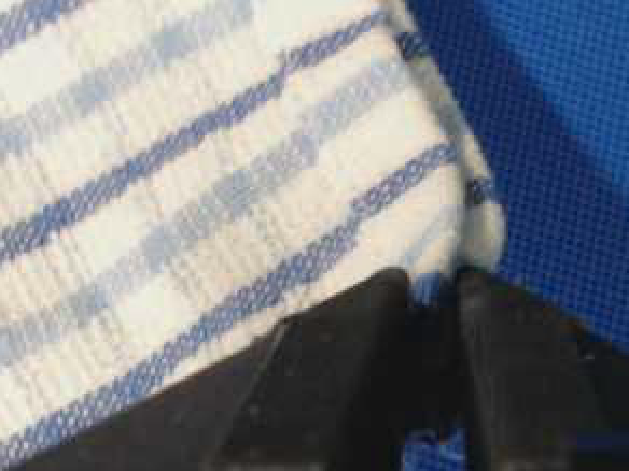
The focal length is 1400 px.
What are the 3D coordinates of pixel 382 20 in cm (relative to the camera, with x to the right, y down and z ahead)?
(0.9, -3.0, 19.2)

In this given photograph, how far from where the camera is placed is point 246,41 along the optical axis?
198mm

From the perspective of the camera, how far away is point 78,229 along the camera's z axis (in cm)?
19.6

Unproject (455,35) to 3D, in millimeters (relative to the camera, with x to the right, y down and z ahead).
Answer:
(21, -30, 210)

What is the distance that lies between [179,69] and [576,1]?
6.1 centimetres

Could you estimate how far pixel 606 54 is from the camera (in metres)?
0.207

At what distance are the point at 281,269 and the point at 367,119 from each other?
2.4cm

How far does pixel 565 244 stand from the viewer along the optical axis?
200 mm

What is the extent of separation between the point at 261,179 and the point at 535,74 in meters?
0.045

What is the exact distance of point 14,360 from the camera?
19.4 cm

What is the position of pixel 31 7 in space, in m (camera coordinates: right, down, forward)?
(-0.039, -0.032, 0.201)

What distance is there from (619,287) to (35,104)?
0.086m

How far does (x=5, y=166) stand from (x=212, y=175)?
0.028 meters

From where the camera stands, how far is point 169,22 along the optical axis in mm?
200

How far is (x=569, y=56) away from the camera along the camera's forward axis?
8.18 inches

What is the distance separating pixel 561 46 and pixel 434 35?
0.019m

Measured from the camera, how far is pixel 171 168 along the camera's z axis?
0.646 ft

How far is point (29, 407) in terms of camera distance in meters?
0.193
